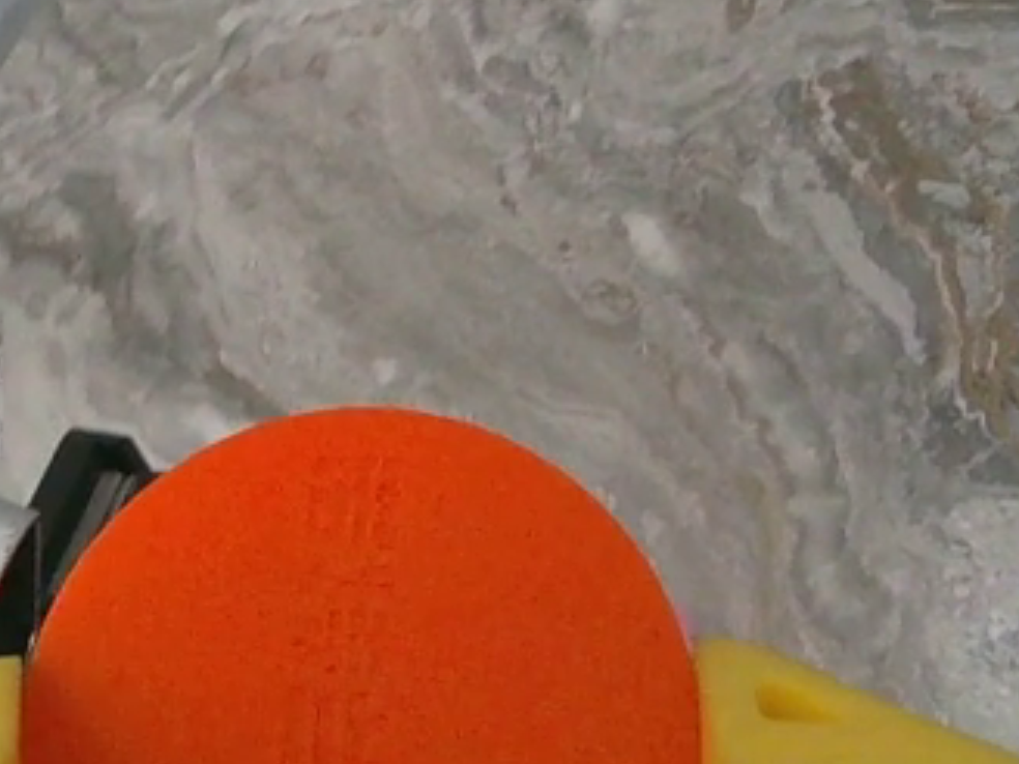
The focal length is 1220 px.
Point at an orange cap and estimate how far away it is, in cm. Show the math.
Location: (361, 700)
Edges: (26, 711), (697, 711)
Size in pixels = 697 - 26 = 671 px
Actual size ≈ 4.5 cm
Depth = focal length × actual size / size in pixels = 1220 × 4.5 / 671 = 8.2 cm
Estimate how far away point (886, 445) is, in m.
0.367
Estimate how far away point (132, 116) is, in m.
0.634
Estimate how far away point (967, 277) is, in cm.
37.5
